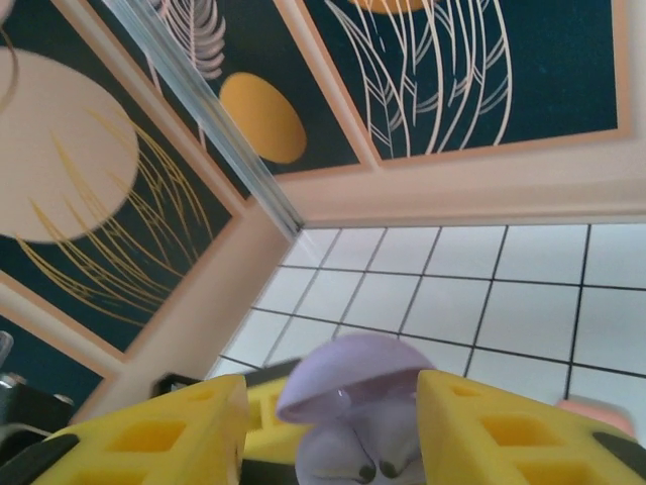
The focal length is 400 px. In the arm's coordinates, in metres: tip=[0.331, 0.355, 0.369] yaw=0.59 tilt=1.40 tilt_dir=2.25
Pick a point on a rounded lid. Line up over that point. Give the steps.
Rounded lid: at (359, 369)
Going straight down, the gripper lands at: (375, 439)
Offset right in the image ~ 0.004 m
Offset up in the image ~ 0.011 m
Image right, in the arm's axes = (cos(yaw), sin(yaw)) = (cos(0.59), sin(0.59)) = (0.831, 0.556)
Image up, in the arm's axes = (-sin(yaw), cos(yaw)) = (-0.556, 0.831)
Move = offset right * image right + offset up * image up = 0.004 * (0.831, 0.556) + 0.011 * (-0.556, 0.831) = (-0.003, 0.011) m
Target = tip + move = (0.331, 0.355) + (-0.003, 0.011) = (0.328, 0.366) m
Length of the move = sqrt((-0.003)**2 + 0.011**2) = 0.011 m
Lined up before the move (within 0.02 m)? 0.011 < 0.02, so yes
